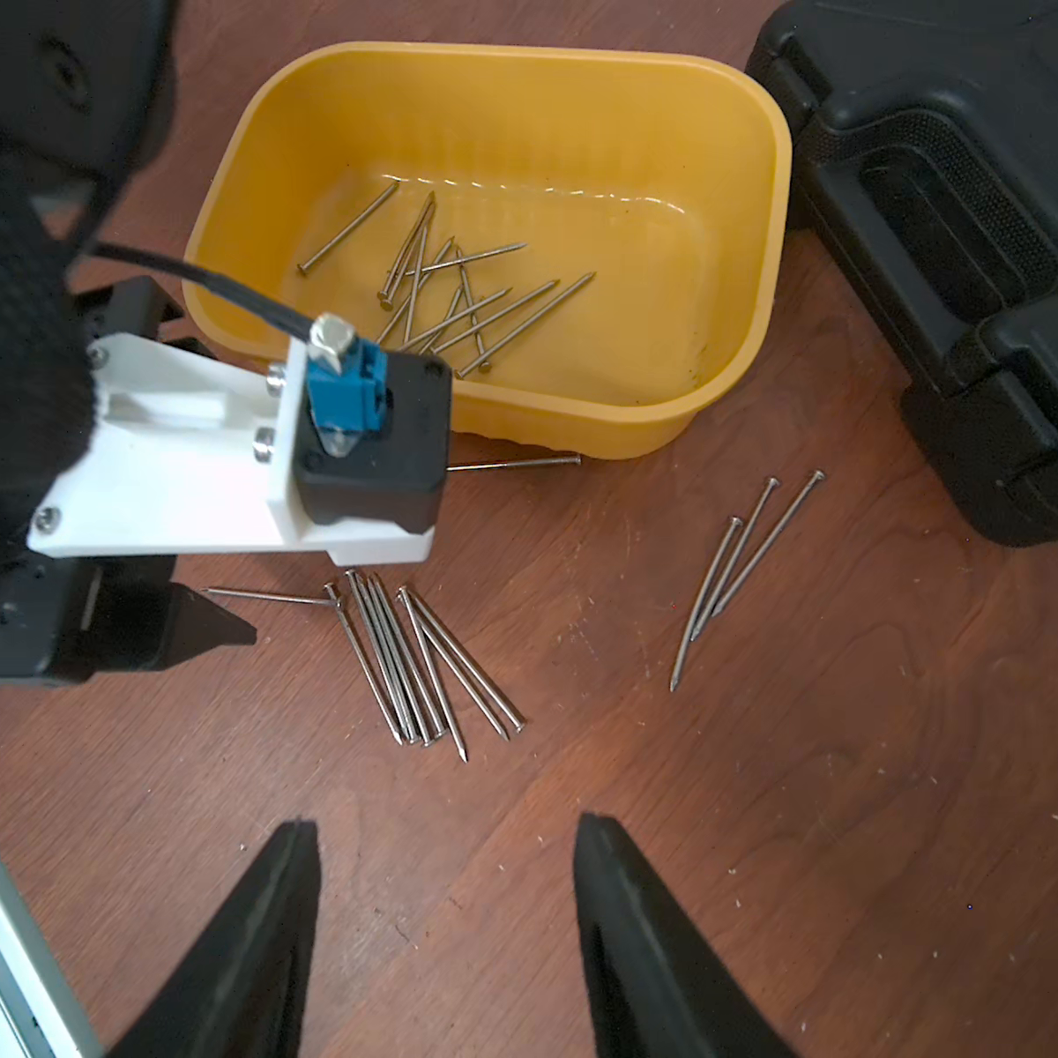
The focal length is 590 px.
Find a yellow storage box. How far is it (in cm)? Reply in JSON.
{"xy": [768, 275], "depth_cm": 21.6}
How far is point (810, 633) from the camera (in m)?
0.240
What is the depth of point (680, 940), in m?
0.068
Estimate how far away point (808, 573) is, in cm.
24.6
